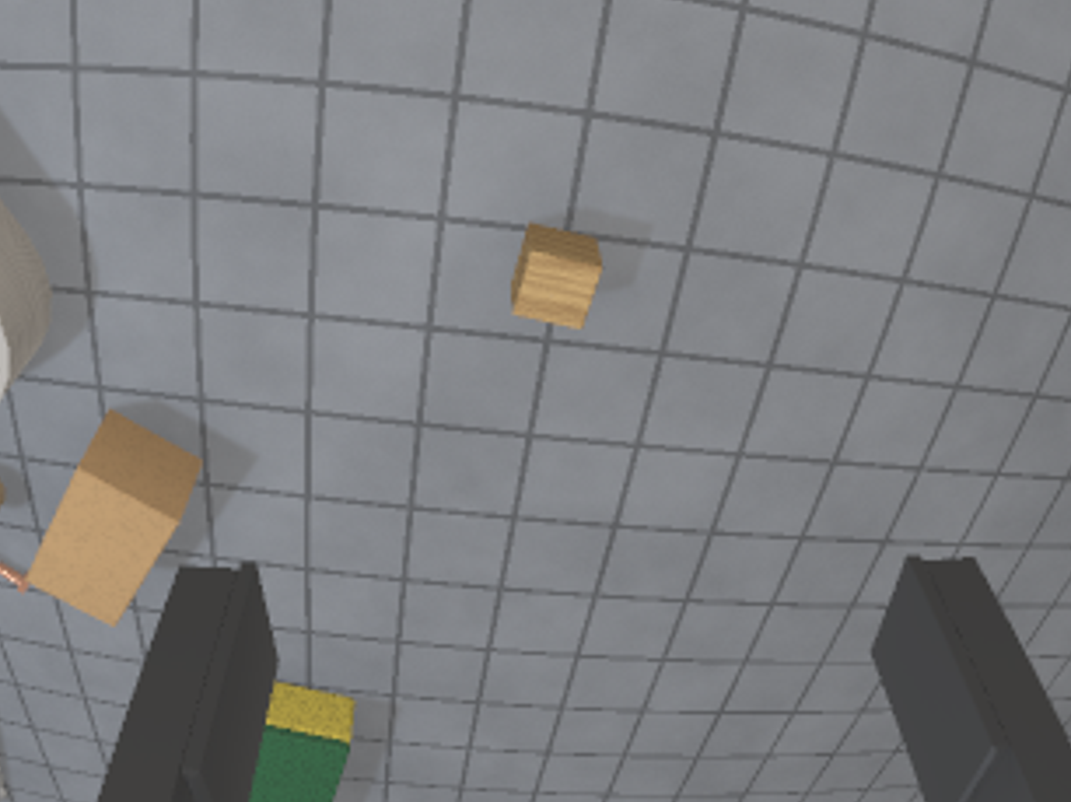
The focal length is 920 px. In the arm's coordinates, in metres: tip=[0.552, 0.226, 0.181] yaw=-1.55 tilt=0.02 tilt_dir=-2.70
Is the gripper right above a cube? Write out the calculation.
Cube: at (554, 274)
Spot straight below the gripper: (522, 79)
Gap right in the picture ≈ 0.011 m
Gap up in the picture ≈ -0.058 m
Picture right, in the arm's axes = (cos(yaw), sin(yaw)) = (cos(-1.55), sin(-1.55)) = (0.021, -1.000)
Picture up, in the arm's axes = (-sin(yaw), cos(yaw)) = (1.000, 0.021)
Move = gap right · picture right + gap up · picture up = 0.011 · (0.021, -1.000) + (-0.058) · (1.000, 0.021) = (-0.058, -0.012) m
Target = tip + move = (0.552, 0.226) + (-0.058, -0.012) = (0.494, 0.214) m
Distance to move = √((-0.058)² + (-0.012)²) = 0.059 m
Lined up (within 0.02 m)? 0.059 ≥ 0.02, so no
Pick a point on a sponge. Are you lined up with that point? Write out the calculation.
Sponge: at (299, 761)
Spot straight below the gripper: (522, 79)
Gap right in the picture ≈ -0.104 m
Gap up in the picture ≈ -0.319 m
Picture right, in the arm's axes = (cos(yaw), sin(yaw)) = (cos(-1.55), sin(-1.55)) = (0.021, -1.000)
Picture up, in the arm's axes = (-sin(yaw), cos(yaw)) = (1.000, 0.021)
Move = gap right · picture right + gap up · picture up = -0.104 · (0.021, -1.000) + (-0.319) · (1.000, 0.021) = (-0.321, 0.097) m
Target = tip + move = (0.552, 0.226) + (-0.321, 0.097) = (0.231, 0.323) m
Distance to move = √((-0.321)² + 0.097²) = 0.335 m
Lined up (within 0.02 m)? 0.335 ≥ 0.02, so no
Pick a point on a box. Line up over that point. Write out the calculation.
Box: at (113, 520)
Spot straight below the gripper: (522, 79)
Gap right in the picture ≈ -0.153 m
Gap up in the picture ≈ -0.153 m
Picture right, in the arm's axes = (cos(yaw), sin(yaw)) = (cos(-1.55), sin(-1.55)) = (0.021, -1.000)
Picture up, in the arm's axes = (-sin(yaw), cos(yaw)) = (1.000, 0.021)
Move = gap right · picture right + gap up · picture up = -0.153 · (0.021, -1.000) + (-0.153) · (1.000, 0.021) = (-0.156, 0.150) m
Target = tip + move = (0.552, 0.226) + (-0.156, 0.150) = (0.396, 0.376) m
Distance to move = √((-0.156)² + 0.150²) = 0.216 m
Lined up before moving (within 0.02 m)? 0.216 ≥ 0.02, so no
